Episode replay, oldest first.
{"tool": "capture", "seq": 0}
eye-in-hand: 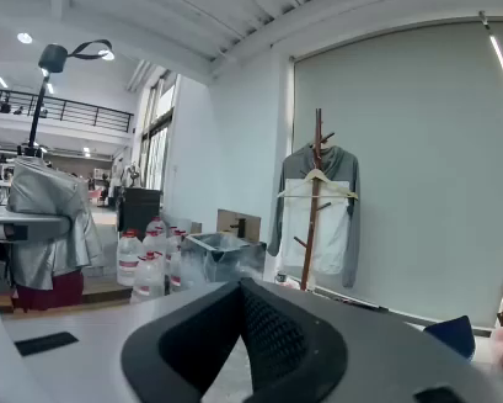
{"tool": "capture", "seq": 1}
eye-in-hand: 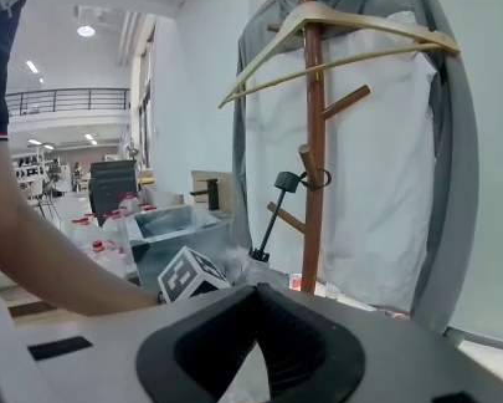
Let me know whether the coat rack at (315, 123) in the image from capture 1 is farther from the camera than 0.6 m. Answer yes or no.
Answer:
no
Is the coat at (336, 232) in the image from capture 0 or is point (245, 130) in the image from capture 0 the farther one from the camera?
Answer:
point (245, 130) in the image from capture 0
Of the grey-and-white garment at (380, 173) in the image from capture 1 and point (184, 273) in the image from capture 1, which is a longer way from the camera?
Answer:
the grey-and-white garment at (380, 173) in the image from capture 1
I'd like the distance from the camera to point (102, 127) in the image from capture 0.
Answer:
4.96 m
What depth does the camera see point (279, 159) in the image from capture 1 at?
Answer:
0.43 m
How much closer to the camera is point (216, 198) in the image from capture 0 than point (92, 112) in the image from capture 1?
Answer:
2.46 m
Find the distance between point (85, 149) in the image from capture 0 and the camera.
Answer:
4.83 m
